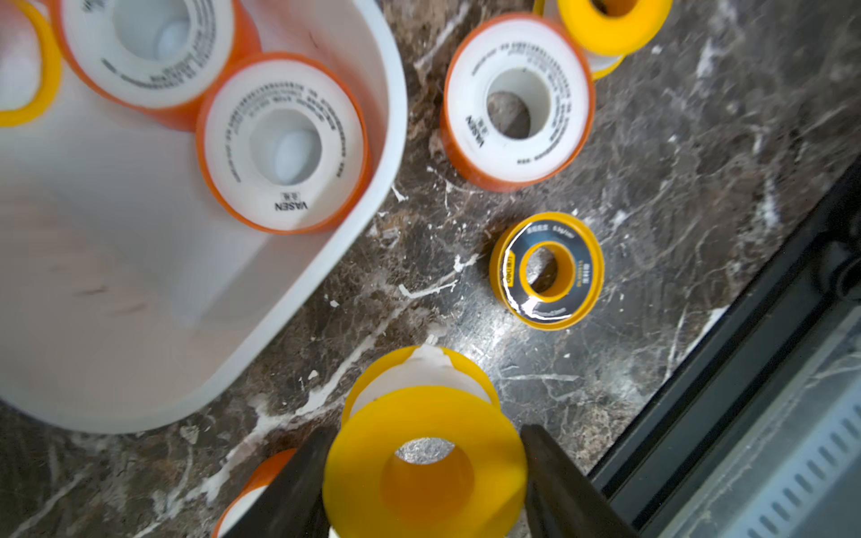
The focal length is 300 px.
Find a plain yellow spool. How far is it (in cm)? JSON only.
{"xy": [420, 433], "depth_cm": 8.3}
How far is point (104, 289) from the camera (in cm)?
13.7
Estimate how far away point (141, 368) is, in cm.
11.7
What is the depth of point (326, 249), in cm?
9.6
